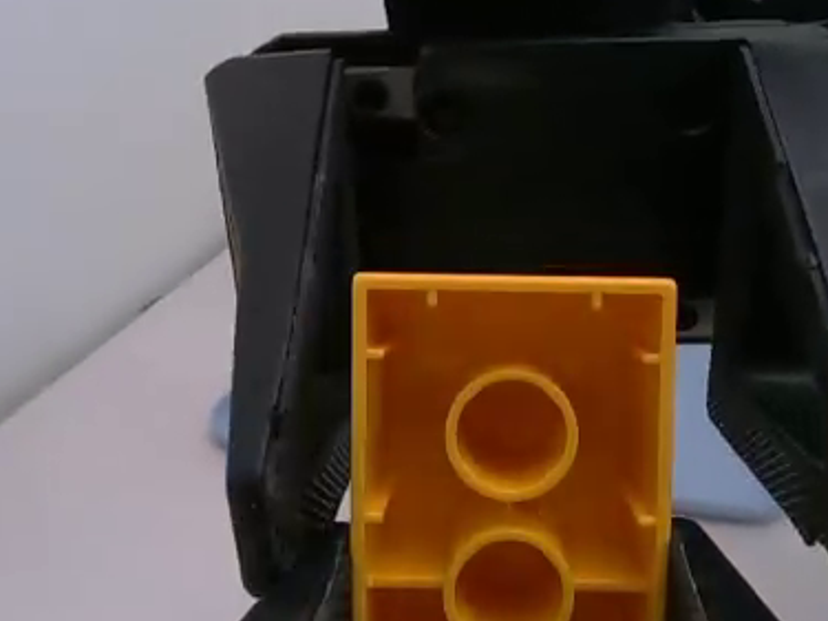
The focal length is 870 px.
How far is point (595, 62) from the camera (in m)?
0.138
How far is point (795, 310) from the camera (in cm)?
10.4
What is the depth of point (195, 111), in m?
0.835
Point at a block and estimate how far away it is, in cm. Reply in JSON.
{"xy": [511, 527], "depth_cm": 8.2}
